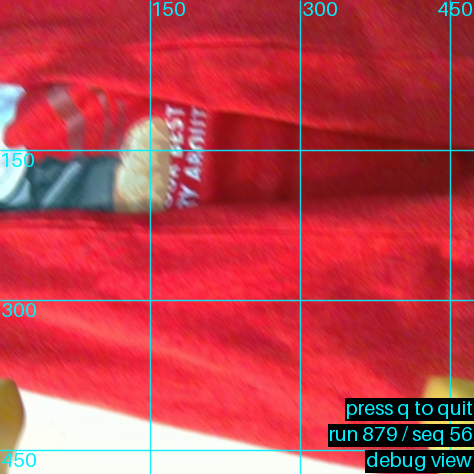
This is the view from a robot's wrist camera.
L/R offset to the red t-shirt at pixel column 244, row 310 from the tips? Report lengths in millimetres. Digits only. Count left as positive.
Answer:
-11
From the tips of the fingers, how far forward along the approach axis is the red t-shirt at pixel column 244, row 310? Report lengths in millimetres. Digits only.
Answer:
80
